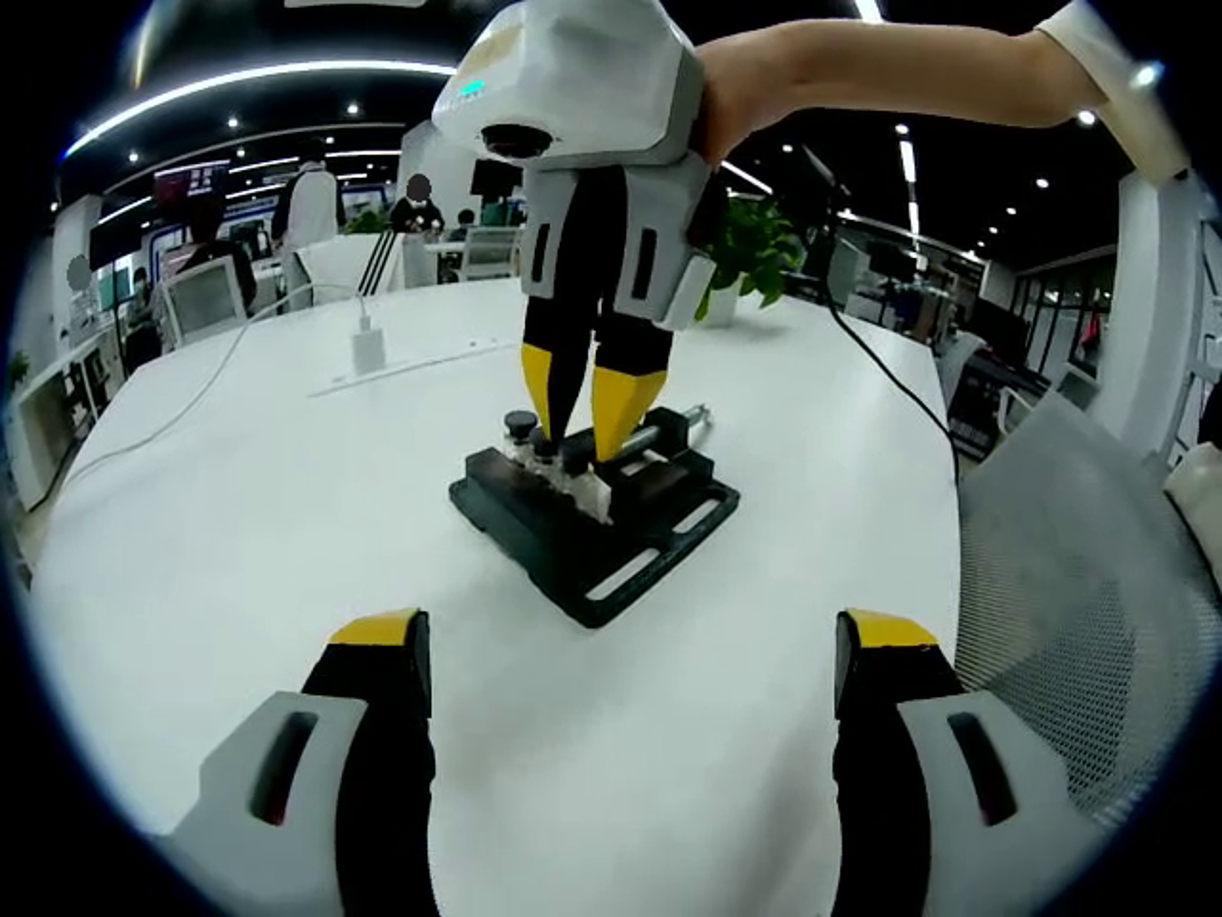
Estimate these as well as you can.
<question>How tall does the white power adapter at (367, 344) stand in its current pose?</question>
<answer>Roughly 5.8 cm.</answer>
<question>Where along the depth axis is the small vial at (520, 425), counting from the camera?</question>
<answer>Roughly 21.0 cm.</answer>
